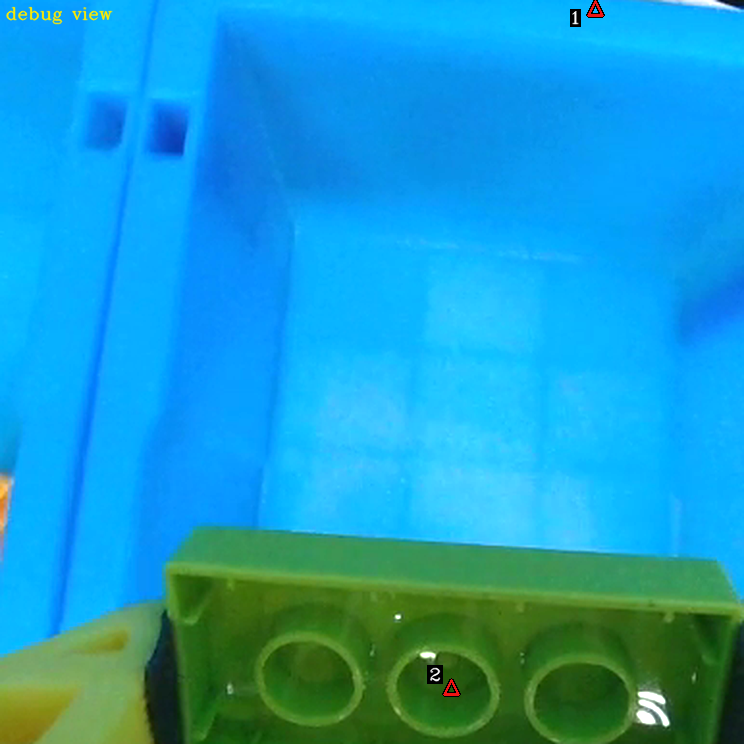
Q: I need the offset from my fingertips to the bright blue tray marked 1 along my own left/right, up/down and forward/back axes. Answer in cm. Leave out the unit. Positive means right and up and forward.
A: [2.7, 7.0, 9.2]
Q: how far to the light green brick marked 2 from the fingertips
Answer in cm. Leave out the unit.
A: 0.7
